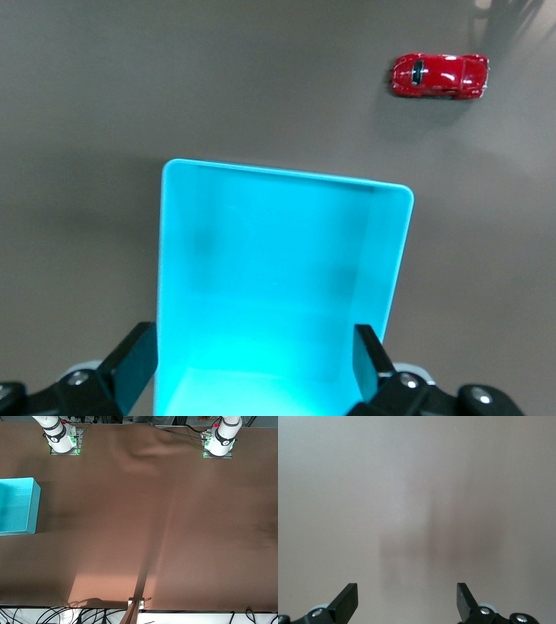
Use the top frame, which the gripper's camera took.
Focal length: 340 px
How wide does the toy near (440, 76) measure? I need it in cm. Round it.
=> 4
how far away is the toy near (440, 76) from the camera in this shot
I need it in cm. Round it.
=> 36
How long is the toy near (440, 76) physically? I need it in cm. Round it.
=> 10
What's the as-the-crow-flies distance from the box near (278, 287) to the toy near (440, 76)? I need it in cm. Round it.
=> 32
